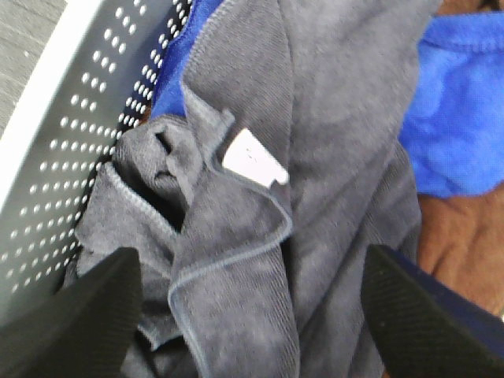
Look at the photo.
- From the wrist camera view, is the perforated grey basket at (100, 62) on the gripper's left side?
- Yes
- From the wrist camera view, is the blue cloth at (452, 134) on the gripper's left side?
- No
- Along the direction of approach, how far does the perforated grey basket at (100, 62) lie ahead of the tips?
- 0.075 m
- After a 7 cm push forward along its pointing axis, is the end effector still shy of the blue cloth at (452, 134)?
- Yes
